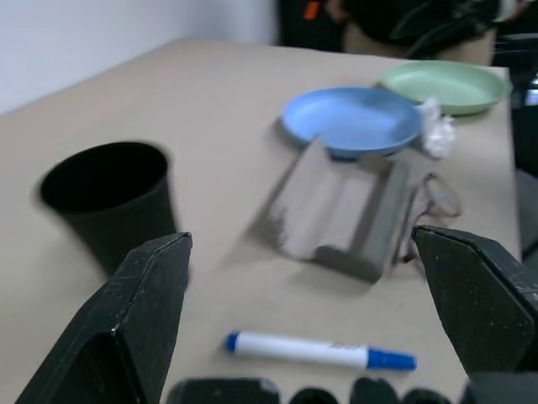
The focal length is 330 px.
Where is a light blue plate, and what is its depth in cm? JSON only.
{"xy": [359, 121], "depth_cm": 46.6}
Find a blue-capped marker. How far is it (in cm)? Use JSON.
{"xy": [241, 342], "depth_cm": 21.7}
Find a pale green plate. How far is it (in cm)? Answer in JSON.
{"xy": [466, 88], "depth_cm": 53.7}
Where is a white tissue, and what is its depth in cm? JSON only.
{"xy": [438, 139], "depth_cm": 39.7}
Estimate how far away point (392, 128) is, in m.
0.451
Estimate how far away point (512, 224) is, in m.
0.296
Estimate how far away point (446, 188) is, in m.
0.341
